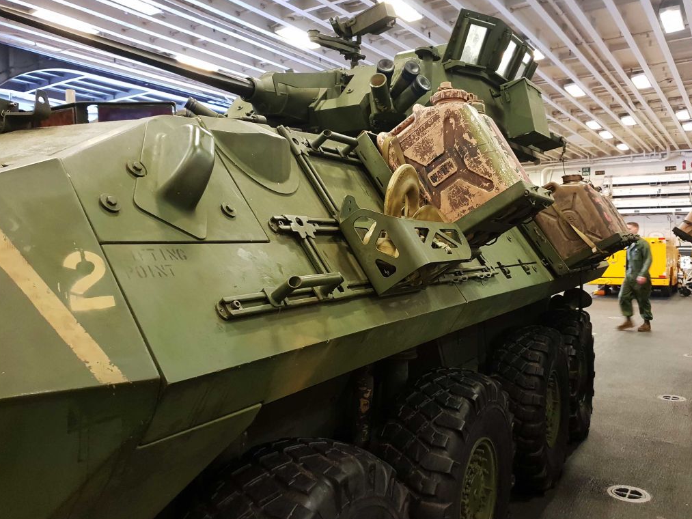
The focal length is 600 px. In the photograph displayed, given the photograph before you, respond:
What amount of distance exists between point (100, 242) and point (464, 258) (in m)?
1.41

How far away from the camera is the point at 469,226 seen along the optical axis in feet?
8.26

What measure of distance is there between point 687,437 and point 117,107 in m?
5.05

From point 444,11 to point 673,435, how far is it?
562 centimetres

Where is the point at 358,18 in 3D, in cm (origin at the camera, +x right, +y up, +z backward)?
(10, 192, -477)

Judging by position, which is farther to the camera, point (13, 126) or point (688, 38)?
point (688, 38)

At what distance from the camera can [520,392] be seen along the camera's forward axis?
12.3 feet

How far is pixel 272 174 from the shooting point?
2.23 metres

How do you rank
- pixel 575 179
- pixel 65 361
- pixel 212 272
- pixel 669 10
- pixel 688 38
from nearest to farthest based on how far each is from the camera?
pixel 65 361 < pixel 212 272 < pixel 575 179 < pixel 669 10 < pixel 688 38

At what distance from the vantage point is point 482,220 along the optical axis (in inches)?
97.5

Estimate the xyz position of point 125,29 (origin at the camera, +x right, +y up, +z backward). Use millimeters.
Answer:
(-2888, 3011, -7923)

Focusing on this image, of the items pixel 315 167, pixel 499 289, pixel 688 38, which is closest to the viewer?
pixel 315 167

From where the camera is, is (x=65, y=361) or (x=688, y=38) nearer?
(x=65, y=361)

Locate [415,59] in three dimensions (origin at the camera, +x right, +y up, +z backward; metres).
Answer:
(0.53, 1.51, -4.51)

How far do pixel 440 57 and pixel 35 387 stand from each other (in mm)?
4247

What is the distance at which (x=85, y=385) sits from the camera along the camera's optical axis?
3.94 feet

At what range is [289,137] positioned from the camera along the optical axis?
256cm

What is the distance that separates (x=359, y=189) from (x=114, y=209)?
139cm

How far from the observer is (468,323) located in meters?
3.04

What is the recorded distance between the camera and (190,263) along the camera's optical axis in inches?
64.2

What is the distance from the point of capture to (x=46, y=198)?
1433 millimetres

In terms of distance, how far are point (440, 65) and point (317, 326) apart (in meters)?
3.37
